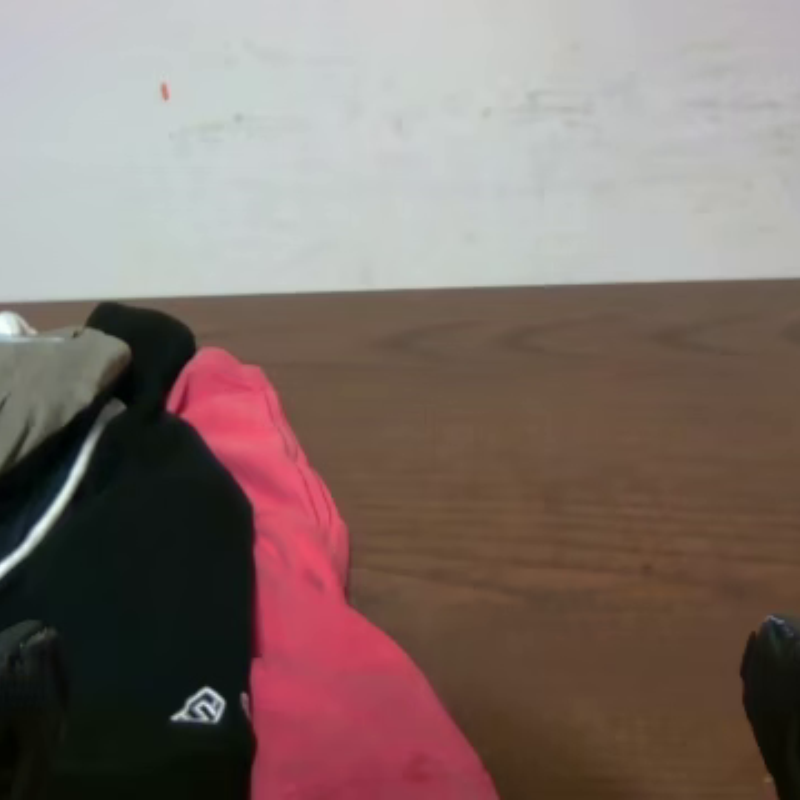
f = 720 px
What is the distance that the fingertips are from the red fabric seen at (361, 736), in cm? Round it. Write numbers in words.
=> Seventeen centimetres.
